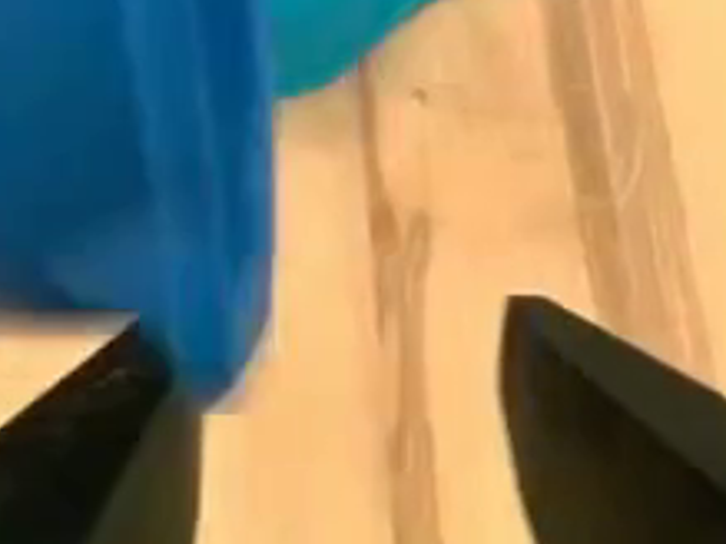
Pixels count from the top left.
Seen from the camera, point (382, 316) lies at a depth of 10 in.
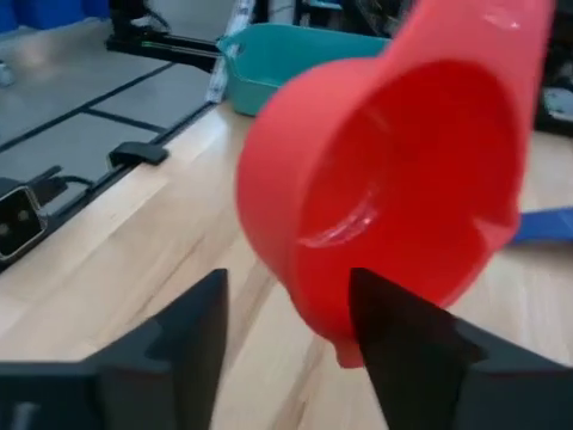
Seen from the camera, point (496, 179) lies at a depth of 5 in.
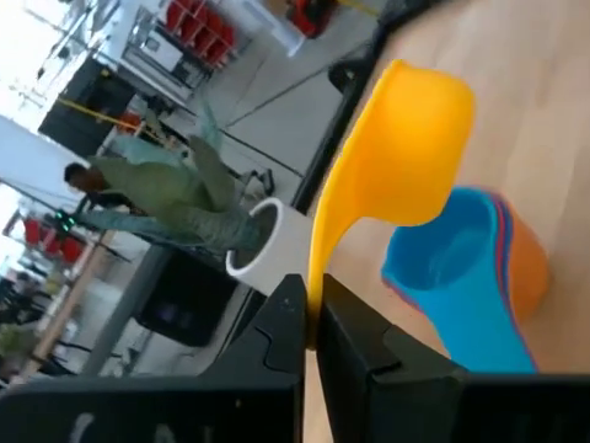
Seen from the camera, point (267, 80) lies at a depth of 160 in.
